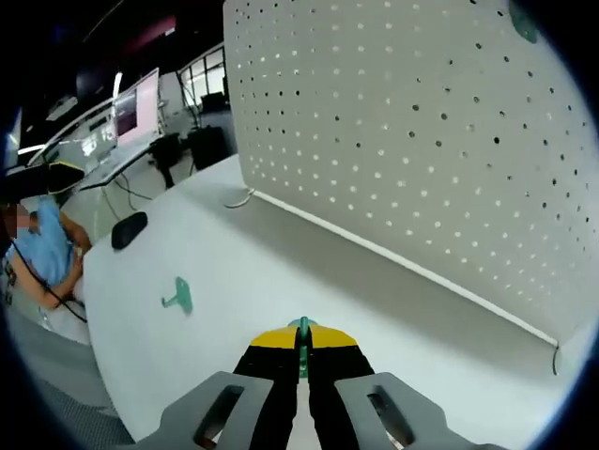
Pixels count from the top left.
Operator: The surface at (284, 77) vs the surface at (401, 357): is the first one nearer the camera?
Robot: no
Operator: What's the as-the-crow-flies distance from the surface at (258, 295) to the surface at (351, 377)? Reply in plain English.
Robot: The direct distance between the surface at (258, 295) and the surface at (351, 377) works out to 0.165 metres.
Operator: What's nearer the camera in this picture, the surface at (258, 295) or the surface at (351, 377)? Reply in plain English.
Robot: Of the two, the surface at (258, 295) and the surface at (351, 377), the one nearest the camera is the surface at (351, 377).
